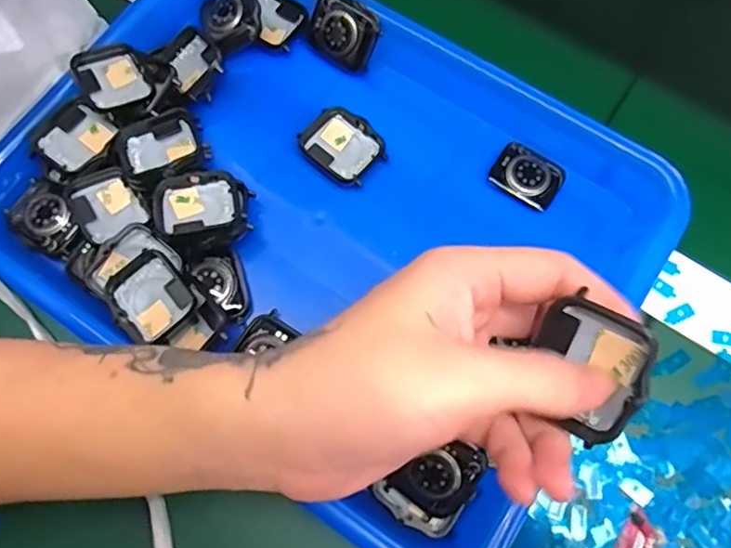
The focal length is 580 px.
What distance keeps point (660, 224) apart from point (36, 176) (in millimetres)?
341

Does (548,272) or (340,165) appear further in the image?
(340,165)

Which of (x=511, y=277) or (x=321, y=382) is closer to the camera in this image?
(x=321, y=382)

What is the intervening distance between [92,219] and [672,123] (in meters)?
1.01

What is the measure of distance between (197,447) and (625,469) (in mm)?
219

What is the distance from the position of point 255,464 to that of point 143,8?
28.8 cm

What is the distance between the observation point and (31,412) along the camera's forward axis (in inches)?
8.19

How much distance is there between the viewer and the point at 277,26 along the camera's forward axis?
1.204 ft

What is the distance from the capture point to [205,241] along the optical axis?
0.985 ft

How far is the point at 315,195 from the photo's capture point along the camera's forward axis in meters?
0.34

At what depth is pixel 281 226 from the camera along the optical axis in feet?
1.10

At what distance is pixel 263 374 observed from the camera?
185 millimetres

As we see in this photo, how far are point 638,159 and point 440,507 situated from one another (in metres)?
0.21

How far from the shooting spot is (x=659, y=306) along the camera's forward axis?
1.059 ft

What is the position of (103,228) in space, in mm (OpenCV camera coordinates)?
(-145, -26, 317)

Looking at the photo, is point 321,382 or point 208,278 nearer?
point 321,382

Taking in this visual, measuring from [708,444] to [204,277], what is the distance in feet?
0.90

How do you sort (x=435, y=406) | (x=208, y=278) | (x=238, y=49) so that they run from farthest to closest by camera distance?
1. (x=238, y=49)
2. (x=208, y=278)
3. (x=435, y=406)

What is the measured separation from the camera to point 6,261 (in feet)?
1.04

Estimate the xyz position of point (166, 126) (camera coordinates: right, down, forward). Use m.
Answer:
(-0.112, -0.083, 0.323)

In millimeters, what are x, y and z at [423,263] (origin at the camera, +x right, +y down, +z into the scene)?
(20, -4, 207)

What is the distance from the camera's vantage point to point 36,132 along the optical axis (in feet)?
1.03

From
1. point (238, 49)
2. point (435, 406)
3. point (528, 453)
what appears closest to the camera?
point (435, 406)
